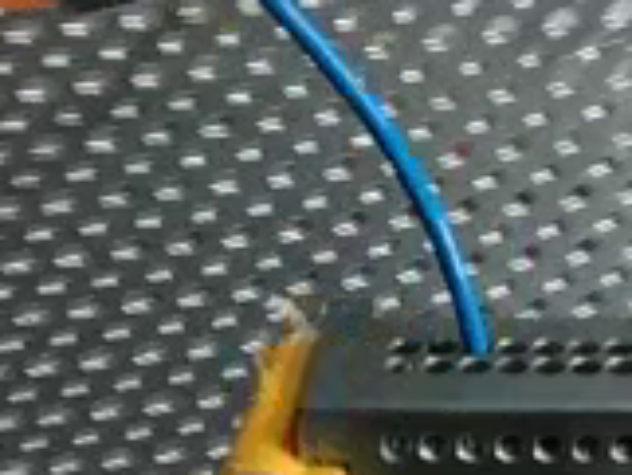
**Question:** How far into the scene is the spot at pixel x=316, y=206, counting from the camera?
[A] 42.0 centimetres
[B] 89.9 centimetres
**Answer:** A

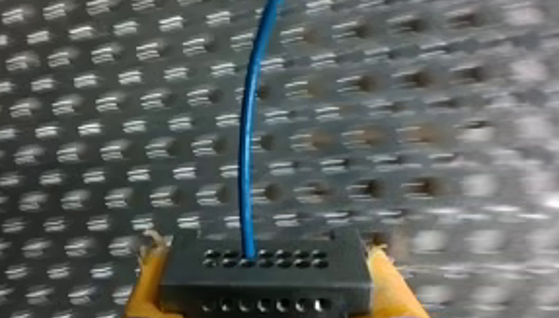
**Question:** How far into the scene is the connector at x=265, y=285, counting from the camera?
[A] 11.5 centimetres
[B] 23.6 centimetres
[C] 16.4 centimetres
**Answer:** A

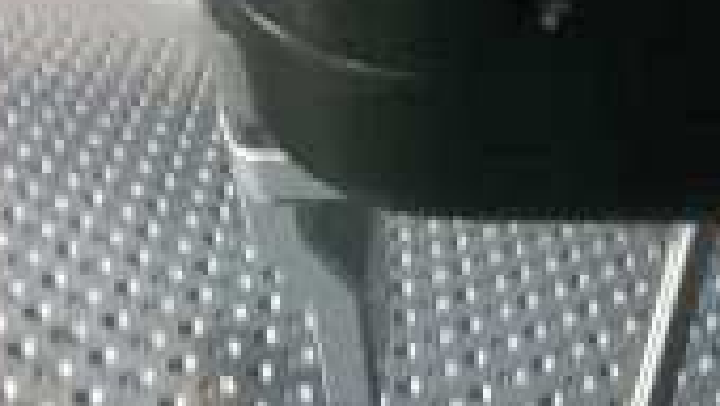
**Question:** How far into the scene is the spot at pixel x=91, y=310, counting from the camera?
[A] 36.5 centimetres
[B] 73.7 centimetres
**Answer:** A

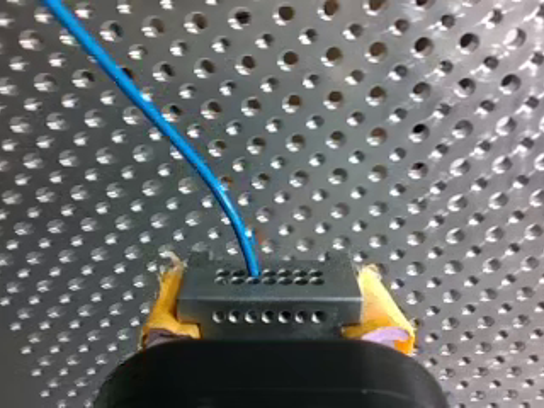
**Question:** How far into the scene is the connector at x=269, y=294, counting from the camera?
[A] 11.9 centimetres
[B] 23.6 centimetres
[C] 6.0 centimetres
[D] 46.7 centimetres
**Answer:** A

